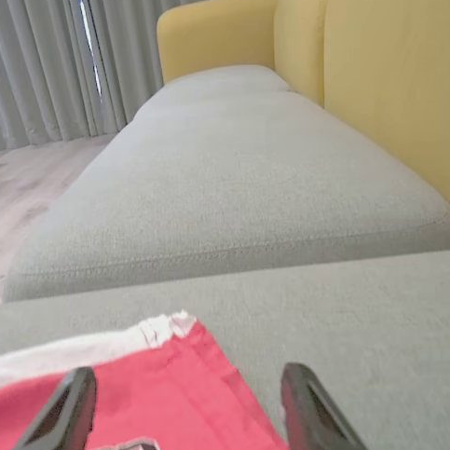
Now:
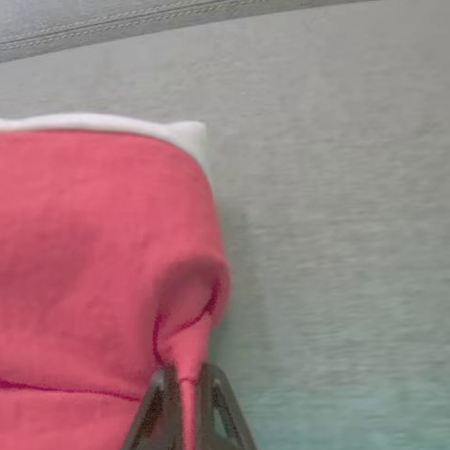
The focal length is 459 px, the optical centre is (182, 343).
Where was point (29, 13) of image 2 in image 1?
[73, 253]
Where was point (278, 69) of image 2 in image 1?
[267, 326]
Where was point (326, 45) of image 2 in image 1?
[301, 307]
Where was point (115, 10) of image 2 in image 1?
[141, 255]
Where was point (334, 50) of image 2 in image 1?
[307, 312]
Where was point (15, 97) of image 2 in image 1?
[70, 335]
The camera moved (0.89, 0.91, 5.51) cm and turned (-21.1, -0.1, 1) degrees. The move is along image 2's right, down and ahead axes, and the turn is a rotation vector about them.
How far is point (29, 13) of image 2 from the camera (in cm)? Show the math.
Same point in image 1: (73, 253)
Lens distortion: too large to triangulate
Depth: about 40.5 cm
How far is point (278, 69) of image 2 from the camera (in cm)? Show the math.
Same point in image 1: (267, 326)
Lens distortion: small
With the camera's turn undone = (267, 326) rotated by (21.1, 0.1, -1) degrees = (273, 144)
Disparity in y = 144 - 69 = 75 px
Pixels from centre = 144 - 343 = -199 px
Depth = (focal length * move down - pixels from centre * move ahead) / disparity = (459 * 0.91 - (-199) * 5.51) / 75 = (417.69 - (-1096.49)) / 75 = 1514.18 / 75 = 20.2 cm
